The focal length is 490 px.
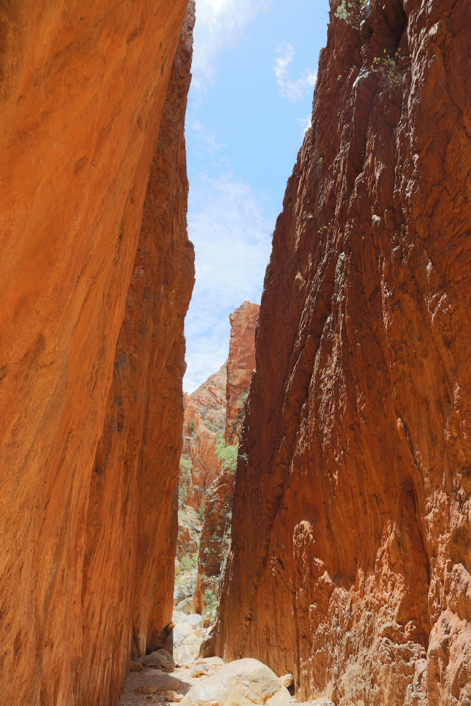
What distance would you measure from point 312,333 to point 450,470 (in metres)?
5.07

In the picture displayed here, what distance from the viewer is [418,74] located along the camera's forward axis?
611 cm

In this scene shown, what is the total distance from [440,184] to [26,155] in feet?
15.2

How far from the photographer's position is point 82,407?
508 cm

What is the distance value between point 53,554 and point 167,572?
1428 centimetres

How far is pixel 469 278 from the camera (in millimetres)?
4844

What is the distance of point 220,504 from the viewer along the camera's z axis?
2517 centimetres

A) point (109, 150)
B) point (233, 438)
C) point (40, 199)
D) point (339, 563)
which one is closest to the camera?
point (40, 199)

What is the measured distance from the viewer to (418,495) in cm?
541

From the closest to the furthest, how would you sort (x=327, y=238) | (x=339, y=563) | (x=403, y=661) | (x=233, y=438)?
(x=403, y=661), (x=339, y=563), (x=327, y=238), (x=233, y=438)

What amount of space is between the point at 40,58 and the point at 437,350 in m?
4.47

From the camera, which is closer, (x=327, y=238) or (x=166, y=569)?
(x=327, y=238)

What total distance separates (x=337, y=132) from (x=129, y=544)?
10.0 meters

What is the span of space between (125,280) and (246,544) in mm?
8539

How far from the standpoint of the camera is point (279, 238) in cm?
1409

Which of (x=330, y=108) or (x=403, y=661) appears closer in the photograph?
(x=403, y=661)

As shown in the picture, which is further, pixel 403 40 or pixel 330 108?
pixel 330 108

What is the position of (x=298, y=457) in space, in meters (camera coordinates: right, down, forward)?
(1.22, 2.02, 9.41)

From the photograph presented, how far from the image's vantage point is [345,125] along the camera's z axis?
9.33m

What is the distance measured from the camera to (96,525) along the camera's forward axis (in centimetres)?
728

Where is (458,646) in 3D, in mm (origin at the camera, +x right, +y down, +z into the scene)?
(1959, 2581, 4270)

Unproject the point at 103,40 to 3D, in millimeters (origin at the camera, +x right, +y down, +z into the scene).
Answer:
(-793, -1882, 2918)

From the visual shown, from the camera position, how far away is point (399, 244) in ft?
20.0
